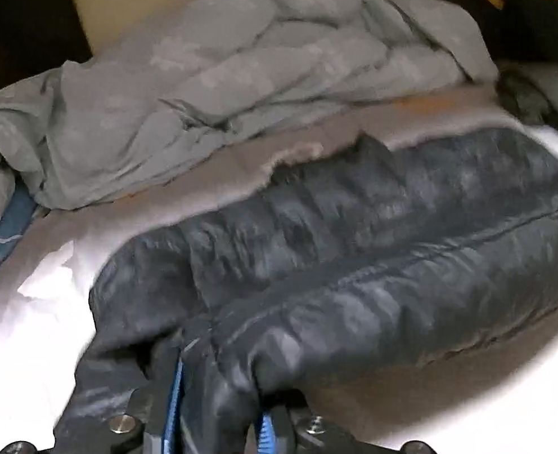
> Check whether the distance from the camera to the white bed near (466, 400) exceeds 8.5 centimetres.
yes
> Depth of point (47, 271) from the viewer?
41.9 centimetres
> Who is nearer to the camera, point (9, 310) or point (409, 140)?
point (9, 310)
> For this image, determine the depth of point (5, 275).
44.1 centimetres
